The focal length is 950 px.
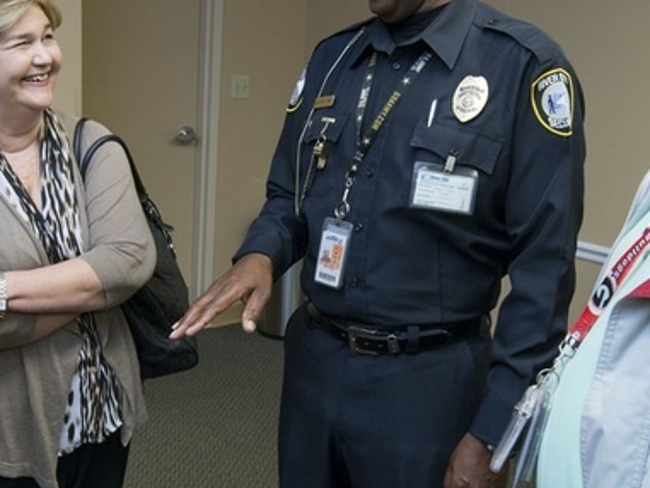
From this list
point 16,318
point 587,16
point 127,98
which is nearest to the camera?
point 16,318

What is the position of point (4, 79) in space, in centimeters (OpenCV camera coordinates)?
(-57, -29, 169)

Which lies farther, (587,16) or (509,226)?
(587,16)

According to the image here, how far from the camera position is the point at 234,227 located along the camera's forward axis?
17.1ft

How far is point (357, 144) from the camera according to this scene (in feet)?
5.97

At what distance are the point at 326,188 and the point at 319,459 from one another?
529 millimetres

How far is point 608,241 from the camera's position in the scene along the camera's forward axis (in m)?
3.85

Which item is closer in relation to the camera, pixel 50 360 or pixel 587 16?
pixel 50 360

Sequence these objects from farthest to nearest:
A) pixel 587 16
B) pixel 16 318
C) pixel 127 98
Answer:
1. pixel 127 98
2. pixel 587 16
3. pixel 16 318

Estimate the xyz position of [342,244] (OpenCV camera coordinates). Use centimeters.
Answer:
(3, 0, 178)

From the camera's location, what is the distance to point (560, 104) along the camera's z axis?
67.4 inches

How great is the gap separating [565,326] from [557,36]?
8.36ft

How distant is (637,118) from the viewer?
3.72 meters

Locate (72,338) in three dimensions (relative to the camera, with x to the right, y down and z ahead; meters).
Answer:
(-0.47, 0.18, 1.75)

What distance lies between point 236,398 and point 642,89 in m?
2.08

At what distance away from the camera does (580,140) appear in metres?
1.73

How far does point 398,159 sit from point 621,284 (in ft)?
2.45

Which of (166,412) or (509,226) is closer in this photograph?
(509,226)

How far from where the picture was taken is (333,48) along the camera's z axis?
2.03 m

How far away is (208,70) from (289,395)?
128 inches

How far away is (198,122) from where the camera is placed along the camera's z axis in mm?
4998

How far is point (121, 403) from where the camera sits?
1832mm

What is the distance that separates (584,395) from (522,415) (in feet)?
1.03
